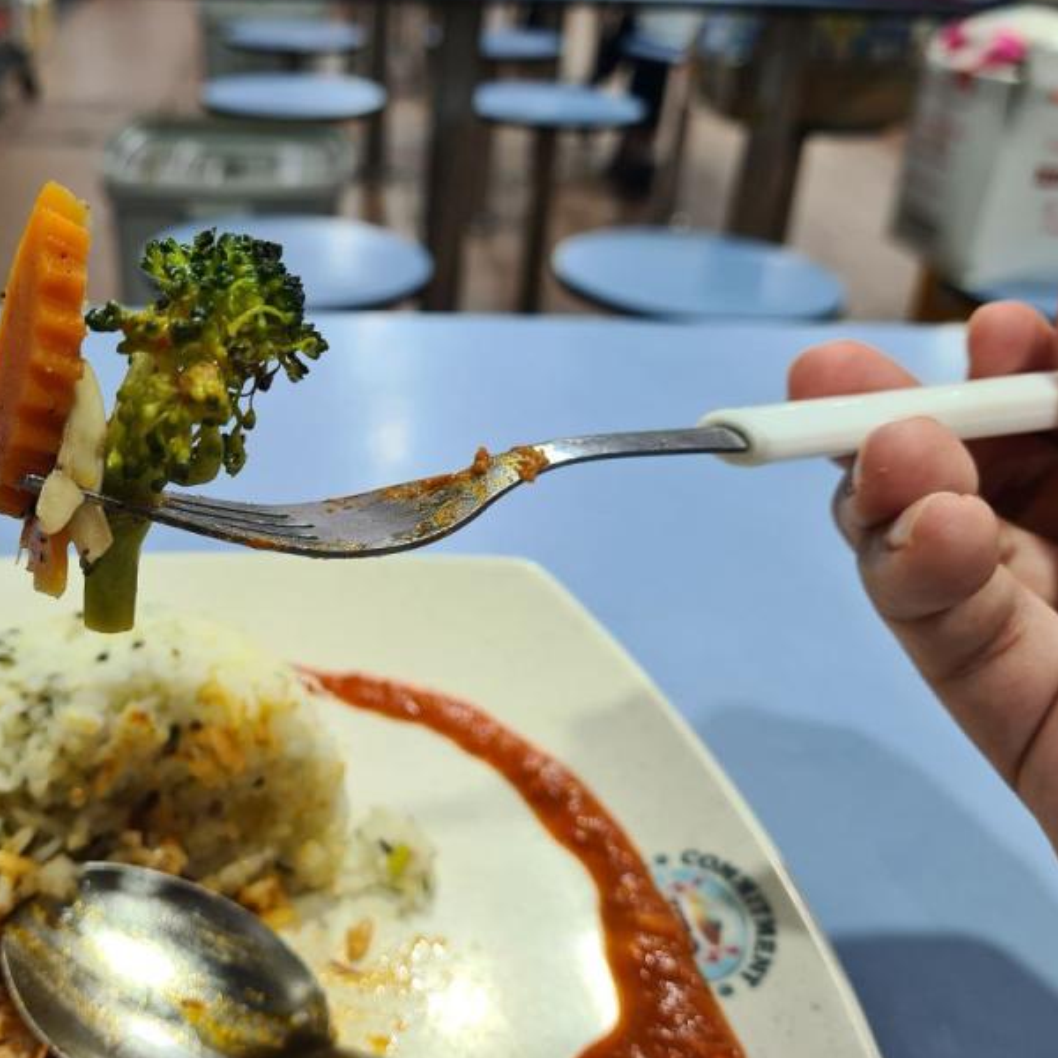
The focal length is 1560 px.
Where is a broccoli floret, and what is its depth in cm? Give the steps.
Pixel: (191, 383)
Opposite edges: (89, 626), (251, 238)
Size in the image = sqrt((251 - 89)**2 + (626 - 238)**2) = 420 px
Physical size ~ 6.0 cm
Distance = focal length * physical size / size in the image = 1560 * 6.0 / 420 = 22.3 cm
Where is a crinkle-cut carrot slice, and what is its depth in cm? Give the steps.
Pixel: (32, 355)
Opposite edges: (0, 510), (64, 189)
Size in the image = sqrt((64 - 0)**2 + (510 - 189)**2) = 327 px
Physical size ~ 4.6 cm
Distance = focal length * physical size / size in the image = 1560 * 4.6 / 327 = 21.9 cm
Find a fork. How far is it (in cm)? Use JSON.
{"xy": [535, 461], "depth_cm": 25.1}
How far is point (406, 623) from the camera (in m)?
0.34
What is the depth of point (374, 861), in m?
0.29
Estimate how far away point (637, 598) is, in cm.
36.5
